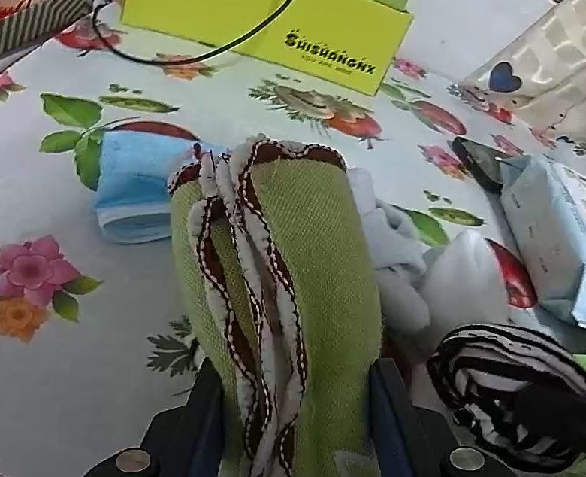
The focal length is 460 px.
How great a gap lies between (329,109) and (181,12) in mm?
171

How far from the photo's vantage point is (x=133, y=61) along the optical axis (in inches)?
13.44

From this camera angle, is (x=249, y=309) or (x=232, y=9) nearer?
(x=249, y=309)

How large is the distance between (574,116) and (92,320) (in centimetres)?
70.0

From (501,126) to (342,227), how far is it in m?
0.56

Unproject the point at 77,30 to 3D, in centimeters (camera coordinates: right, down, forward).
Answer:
(-19.2, -18.7, 35.1)

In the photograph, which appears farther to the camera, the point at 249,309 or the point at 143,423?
the point at 143,423

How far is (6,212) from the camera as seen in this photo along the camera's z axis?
0.632 ft

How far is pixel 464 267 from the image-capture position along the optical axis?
7.59 inches

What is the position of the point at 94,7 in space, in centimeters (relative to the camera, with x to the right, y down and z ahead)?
(-21.3, -25.0, 42.1)

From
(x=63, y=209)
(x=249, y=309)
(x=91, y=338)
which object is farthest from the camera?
(x=63, y=209)

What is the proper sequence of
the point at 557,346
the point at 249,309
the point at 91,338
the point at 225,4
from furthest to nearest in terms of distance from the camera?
the point at 225,4 → the point at 91,338 → the point at 557,346 → the point at 249,309

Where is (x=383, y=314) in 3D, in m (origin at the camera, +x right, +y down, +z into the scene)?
(0.038, 0.032, 0.188)

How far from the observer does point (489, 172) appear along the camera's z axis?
0.39 meters

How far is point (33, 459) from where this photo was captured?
4.90 inches

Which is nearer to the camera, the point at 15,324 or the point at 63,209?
the point at 15,324

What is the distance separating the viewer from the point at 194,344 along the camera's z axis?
18.3cm

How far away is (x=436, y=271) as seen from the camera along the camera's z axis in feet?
0.65

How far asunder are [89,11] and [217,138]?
231mm

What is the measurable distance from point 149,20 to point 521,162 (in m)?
0.36

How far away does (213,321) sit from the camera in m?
0.10

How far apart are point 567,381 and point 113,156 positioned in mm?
213

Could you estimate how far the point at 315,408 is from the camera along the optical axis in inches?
3.97
